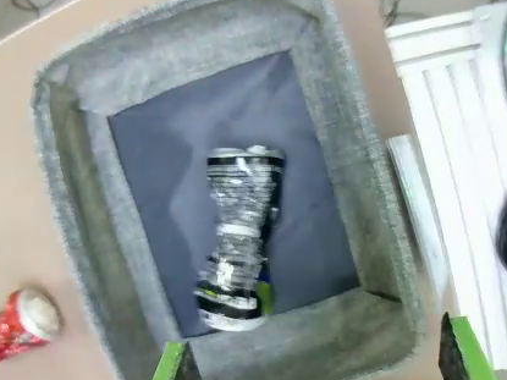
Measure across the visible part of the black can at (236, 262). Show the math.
Real span ~ 13.2 cm
Endpoints: (230, 330), (247, 147)
Apparent span = sqrt((247 - 230)**2 + (330 - 147)**2) = 184 px
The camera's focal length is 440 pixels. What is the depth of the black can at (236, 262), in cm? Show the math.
Depth = focal length * real span / apparent span = 440 * 13.2 / 184 = 31.6 cm
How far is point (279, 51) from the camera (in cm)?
33.2
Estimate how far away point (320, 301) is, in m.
0.359
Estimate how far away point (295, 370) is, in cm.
33.6
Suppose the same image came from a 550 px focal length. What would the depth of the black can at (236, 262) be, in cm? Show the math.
Depth = focal length * real span / apparent span = 550 * 13.2 / 184 = 39.5 cm
